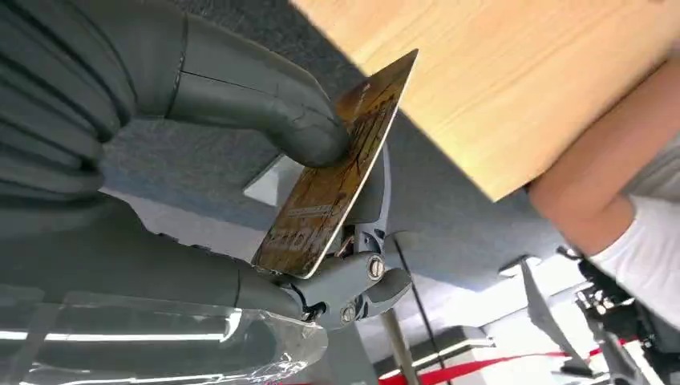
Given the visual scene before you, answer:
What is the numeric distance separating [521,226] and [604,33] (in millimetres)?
2689

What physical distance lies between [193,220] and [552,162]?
150.9cm

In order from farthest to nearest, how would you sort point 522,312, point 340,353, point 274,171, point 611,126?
1. point 522,312
2. point 274,171
3. point 340,353
4. point 611,126

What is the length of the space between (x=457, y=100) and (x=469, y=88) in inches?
0.61

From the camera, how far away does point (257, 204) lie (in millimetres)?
1647

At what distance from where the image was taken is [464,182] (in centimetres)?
196.3

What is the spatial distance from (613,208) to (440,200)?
1.62 metres

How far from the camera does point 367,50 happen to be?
0.899 ft

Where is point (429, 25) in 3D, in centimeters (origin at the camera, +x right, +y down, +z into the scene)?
(6.9, -13.2, 26.9)

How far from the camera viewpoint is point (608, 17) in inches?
12.03

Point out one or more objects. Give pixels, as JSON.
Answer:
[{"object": "brown-gold card", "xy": [336, 176]}]

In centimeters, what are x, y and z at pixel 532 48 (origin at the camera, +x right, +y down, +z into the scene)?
(17.5, -13.3, 31.2)

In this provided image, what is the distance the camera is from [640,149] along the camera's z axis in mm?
402

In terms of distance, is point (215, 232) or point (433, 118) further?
point (215, 232)

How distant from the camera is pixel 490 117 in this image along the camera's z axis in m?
0.37

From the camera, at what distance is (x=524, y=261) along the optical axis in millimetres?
3310

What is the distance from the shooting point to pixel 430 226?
2.30 m

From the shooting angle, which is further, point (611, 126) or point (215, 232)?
point (215, 232)
